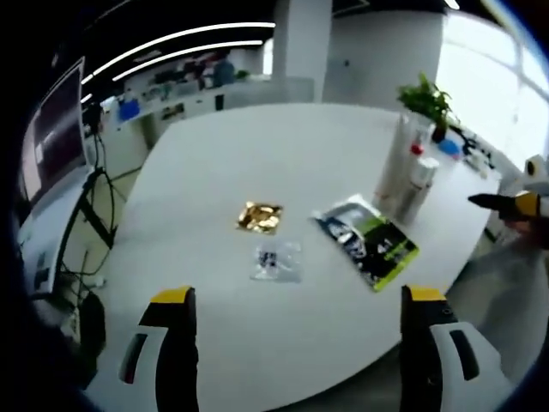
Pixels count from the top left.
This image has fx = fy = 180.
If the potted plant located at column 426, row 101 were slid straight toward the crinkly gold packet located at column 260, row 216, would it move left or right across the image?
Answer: left
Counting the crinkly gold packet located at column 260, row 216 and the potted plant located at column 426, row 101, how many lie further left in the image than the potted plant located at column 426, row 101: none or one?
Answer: one
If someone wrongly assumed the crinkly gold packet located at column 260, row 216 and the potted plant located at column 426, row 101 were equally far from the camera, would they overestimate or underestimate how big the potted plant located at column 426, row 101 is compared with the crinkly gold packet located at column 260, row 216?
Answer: underestimate
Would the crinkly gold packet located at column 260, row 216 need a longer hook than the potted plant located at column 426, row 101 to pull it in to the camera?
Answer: no
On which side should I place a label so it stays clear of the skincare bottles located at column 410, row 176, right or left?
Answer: left
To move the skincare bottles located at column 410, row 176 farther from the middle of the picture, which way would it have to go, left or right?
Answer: right
